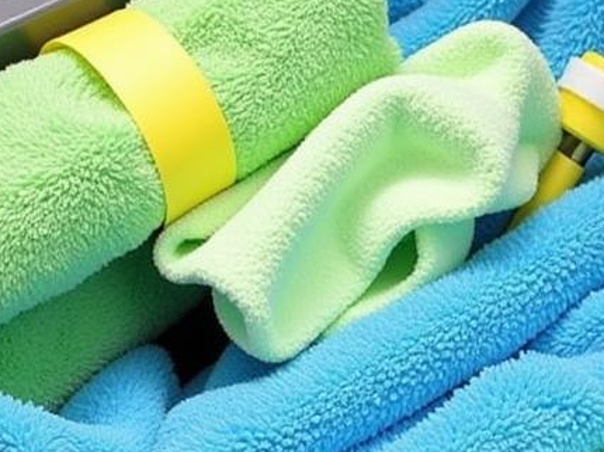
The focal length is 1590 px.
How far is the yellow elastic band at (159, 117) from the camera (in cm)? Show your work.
Endpoints: (92, 21), (218, 194)
Real size ≈ 7.1 cm
Size in pixels = √((218 − 92)² + (194 − 21)²) = 214 px
Distance from the camera = focal length × real size / size in pixels = 1590 × 7.1 / 214 = 52.8 cm
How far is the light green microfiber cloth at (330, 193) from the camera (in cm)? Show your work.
Endpoints: (215, 316), (553, 73)
Real size ≈ 14.1 cm
Size in pixels = √((553 − 215)² + (316 − 73)²) = 416 px
Distance from the camera = focal length × real size / size in pixels = 1590 × 14.1 / 416 = 53.9 cm
